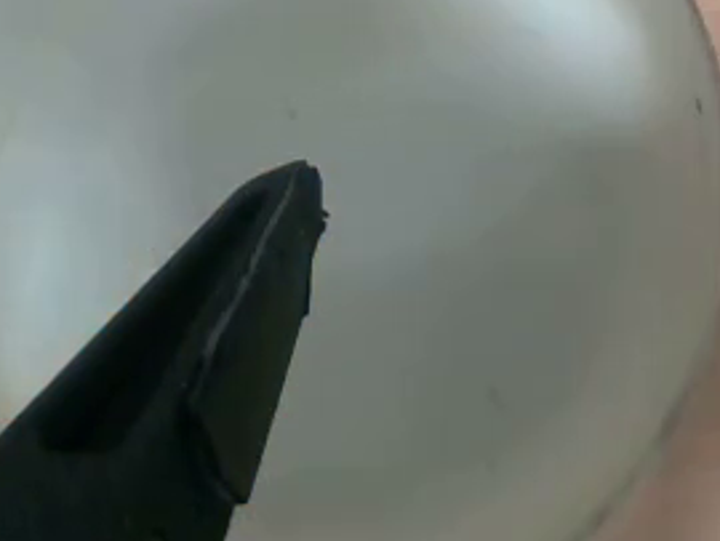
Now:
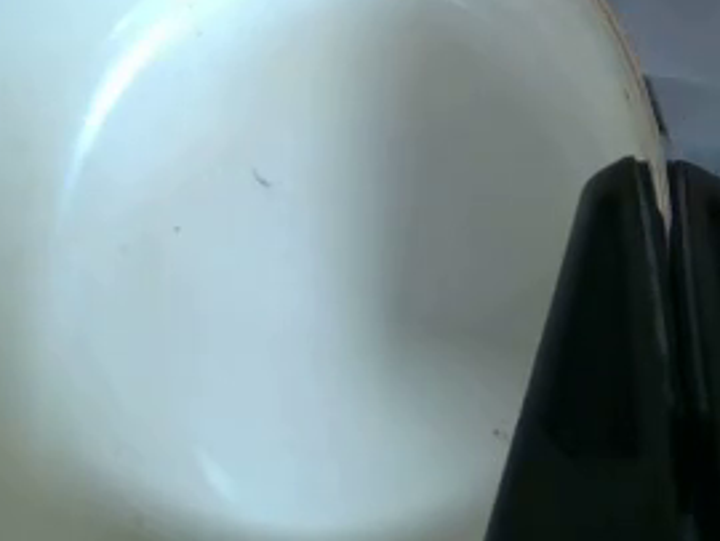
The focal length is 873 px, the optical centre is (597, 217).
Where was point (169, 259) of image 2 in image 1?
out of view
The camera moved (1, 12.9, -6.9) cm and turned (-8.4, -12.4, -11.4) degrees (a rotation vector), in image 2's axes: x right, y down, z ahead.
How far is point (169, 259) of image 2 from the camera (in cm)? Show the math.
Match in image 1: out of view, so can't triangulate
Estimated depth ≈ 17.3 cm
